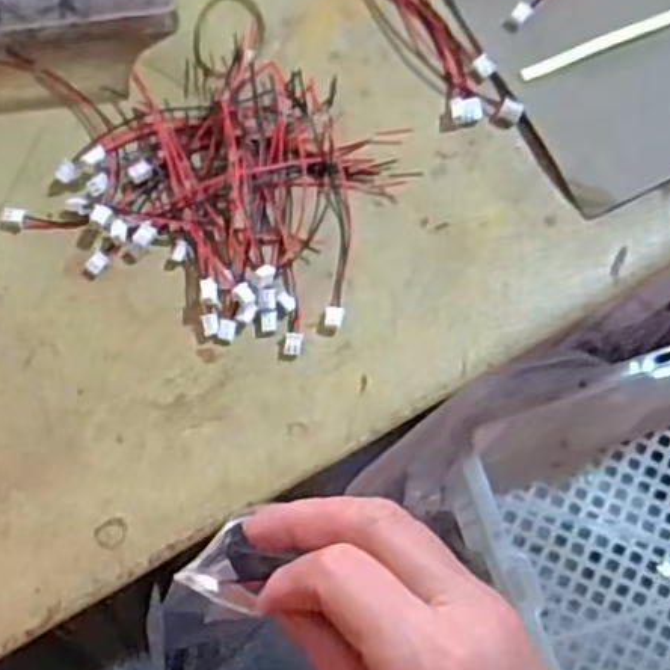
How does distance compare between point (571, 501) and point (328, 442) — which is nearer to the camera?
point (328, 442)

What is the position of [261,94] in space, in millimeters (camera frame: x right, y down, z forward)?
(-31, -98, 379)

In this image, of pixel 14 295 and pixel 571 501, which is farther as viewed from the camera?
pixel 571 501

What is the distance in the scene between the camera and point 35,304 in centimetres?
35.1

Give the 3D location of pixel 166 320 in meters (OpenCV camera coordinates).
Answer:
(-0.068, -0.006, 0.354)

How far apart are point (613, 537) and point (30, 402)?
57.9 centimetres

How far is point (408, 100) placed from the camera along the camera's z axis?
0.392m

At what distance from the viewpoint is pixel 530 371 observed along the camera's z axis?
88.8 cm

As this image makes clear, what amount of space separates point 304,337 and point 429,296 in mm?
53

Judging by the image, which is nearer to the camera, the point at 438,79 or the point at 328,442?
the point at 328,442

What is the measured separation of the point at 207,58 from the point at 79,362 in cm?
14.1

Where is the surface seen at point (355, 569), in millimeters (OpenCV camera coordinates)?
(6, 70, 262)

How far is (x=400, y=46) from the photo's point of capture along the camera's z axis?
39.9 cm

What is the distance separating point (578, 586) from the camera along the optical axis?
2.486ft

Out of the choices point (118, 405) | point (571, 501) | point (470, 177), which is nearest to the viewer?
point (118, 405)

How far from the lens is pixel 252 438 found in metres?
0.342

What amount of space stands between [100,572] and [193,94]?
0.198 metres

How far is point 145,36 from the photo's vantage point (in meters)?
0.389

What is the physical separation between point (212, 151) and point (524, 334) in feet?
0.479

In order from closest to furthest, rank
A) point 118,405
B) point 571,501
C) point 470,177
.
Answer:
point 118,405, point 470,177, point 571,501

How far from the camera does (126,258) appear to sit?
35.9 cm

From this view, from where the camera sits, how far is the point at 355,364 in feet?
1.166

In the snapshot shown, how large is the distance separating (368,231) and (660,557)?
0.533 m
